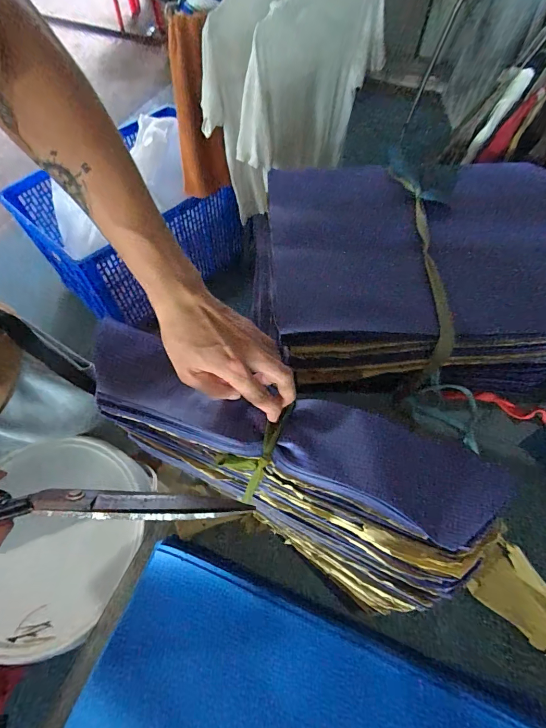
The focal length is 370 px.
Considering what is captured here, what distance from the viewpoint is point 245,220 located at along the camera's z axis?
1387 mm

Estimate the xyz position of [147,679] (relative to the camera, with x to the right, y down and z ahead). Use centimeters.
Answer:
(-14.1, 35.5, 41.9)

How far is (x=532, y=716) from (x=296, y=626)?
0.257 m

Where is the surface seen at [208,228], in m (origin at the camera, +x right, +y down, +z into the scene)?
(-0.248, -0.520, 1.435)

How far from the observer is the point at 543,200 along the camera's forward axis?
1.954ft

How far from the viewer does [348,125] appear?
120.9 cm

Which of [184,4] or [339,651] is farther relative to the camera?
[184,4]

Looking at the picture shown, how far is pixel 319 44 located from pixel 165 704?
3.967ft

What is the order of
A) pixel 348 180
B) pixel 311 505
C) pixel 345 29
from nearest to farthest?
1. pixel 311 505
2. pixel 348 180
3. pixel 345 29

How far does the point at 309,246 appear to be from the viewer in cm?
57.0

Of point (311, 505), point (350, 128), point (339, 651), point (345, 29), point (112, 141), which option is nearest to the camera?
point (112, 141)

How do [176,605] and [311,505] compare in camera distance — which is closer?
[311,505]

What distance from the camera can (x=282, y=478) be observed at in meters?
0.377

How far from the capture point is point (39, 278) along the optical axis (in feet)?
6.866

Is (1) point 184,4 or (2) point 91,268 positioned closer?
(1) point 184,4

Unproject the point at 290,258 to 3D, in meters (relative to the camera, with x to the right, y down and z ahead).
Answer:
(0.028, -0.163, 0.572)

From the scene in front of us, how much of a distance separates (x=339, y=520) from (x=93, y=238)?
1.364m

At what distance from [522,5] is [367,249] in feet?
2.886

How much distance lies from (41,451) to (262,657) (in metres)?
0.444

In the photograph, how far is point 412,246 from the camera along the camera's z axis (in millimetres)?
557

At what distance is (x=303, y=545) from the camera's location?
0.456 meters

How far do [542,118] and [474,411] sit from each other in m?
0.516

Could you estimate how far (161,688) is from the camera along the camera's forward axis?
1.375ft
